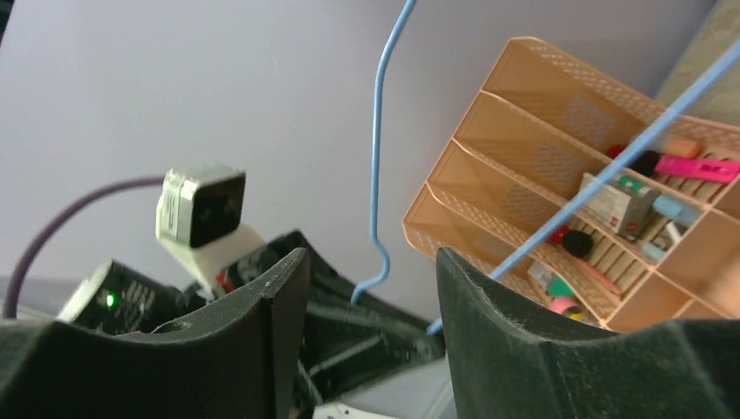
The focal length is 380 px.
(1) I want to know how far the spot at (609,32) is from the camera. Reply in plain English.
Solution: The depth is 0.625 m.
(2) I want to know how far the spot at (651,50) is from the camera. Reply in plain English.
Solution: The depth is 0.639 m.
(3) I want to know how far the spot at (277,67) is from the camera. Reply in plain English.
Solution: The depth is 0.589 m.
(4) I want to know how far the spot at (104,223) is from the camera. Reply in plain English.
Solution: The depth is 0.633 m.
(5) I want to know how far the spot at (493,176) is from the camera. Reply in plain English.
Solution: The depth is 0.615 m.
(6) I want to know how far the spot at (303,95) is from the camera. Reply in plain English.
Solution: The depth is 0.606 m.
(7) distance from camera to the spot at (176,291)? Reply in plain English.
Solution: 0.262 m or so.
